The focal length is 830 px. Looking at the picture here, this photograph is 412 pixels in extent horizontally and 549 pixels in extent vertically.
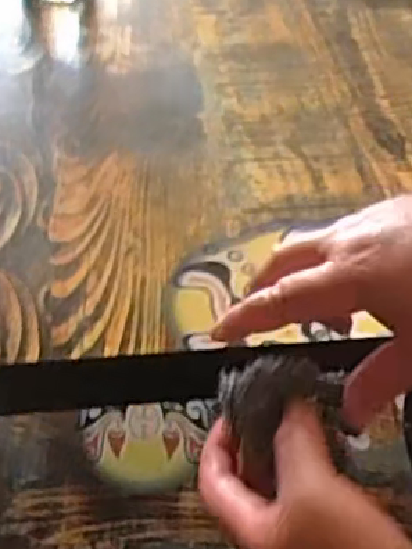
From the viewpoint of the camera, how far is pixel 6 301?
1.419ft

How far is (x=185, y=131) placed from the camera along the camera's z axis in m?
0.54

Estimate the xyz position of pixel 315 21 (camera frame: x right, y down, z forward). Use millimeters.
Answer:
(86, -199, 636)

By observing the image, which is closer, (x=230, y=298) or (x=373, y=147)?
(x=230, y=298)

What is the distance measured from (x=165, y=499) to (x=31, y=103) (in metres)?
0.34

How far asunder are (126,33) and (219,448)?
345 millimetres

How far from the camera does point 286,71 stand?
589 millimetres

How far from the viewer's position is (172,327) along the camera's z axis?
42.8cm

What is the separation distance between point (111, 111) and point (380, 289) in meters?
0.26

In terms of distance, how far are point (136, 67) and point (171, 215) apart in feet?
0.50

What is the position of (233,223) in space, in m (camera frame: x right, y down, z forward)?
(0.016, -0.030, 0.483)

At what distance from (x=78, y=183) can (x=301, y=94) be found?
0.580 ft

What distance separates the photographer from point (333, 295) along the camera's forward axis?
0.35 meters

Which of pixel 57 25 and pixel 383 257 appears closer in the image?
pixel 383 257

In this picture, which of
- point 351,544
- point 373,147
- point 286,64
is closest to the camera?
point 351,544

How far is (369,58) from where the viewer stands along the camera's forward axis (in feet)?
1.99

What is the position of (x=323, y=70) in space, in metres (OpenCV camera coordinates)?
(0.086, -0.149, 0.594)

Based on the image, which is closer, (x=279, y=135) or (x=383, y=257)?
(x=383, y=257)

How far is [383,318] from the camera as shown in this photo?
353 mm

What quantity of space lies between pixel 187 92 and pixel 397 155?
0.15 meters

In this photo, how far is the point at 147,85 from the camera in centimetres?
56.7

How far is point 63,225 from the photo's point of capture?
0.47 metres

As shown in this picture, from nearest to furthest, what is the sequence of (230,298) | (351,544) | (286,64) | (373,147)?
(351,544) → (230,298) → (373,147) → (286,64)
